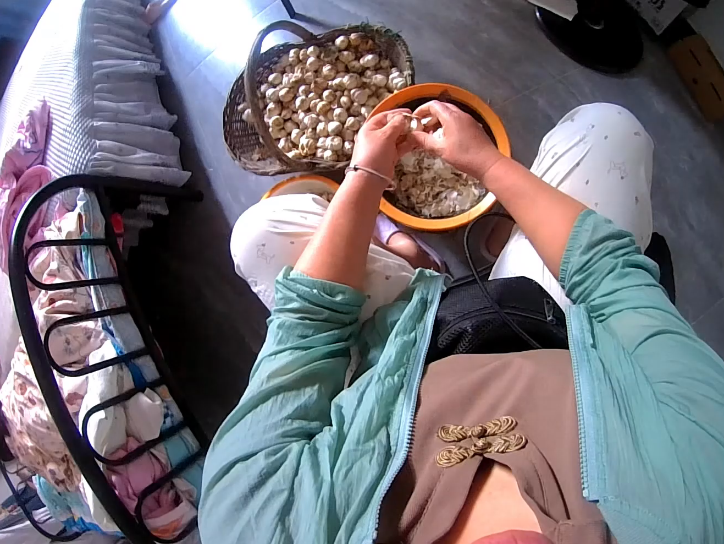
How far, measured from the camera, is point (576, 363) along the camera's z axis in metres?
0.209

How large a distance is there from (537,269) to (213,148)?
103.1cm

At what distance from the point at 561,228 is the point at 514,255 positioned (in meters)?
0.104

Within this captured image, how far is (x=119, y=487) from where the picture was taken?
0.359 m

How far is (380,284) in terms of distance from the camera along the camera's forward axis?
1.505 ft

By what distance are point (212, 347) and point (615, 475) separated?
1094 mm

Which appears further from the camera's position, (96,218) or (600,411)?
(96,218)

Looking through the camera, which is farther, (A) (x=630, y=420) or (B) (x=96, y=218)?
(B) (x=96, y=218)

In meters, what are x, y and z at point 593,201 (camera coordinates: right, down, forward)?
(0.279, -0.091, 0.336)

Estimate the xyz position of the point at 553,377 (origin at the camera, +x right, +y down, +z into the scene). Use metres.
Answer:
(0.146, 0.079, 0.220)

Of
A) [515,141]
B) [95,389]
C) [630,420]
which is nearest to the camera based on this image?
[630,420]

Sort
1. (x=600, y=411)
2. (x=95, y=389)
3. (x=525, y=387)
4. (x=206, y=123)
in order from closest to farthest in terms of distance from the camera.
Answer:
1. (x=600, y=411)
2. (x=525, y=387)
3. (x=95, y=389)
4. (x=206, y=123)

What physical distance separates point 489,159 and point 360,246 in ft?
0.637

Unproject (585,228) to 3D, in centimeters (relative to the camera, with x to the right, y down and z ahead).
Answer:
(23.7, -5.1, 30.2)

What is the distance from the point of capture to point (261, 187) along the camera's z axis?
0.987 metres

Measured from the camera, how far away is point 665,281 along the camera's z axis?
1.113 ft

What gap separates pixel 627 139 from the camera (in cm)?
29.1

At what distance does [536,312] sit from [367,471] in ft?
0.834

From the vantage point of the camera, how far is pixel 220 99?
3.190ft

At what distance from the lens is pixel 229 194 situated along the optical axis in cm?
99.6

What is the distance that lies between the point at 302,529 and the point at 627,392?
8.61 inches

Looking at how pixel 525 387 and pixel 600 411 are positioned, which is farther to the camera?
pixel 525 387

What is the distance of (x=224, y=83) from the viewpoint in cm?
96.9
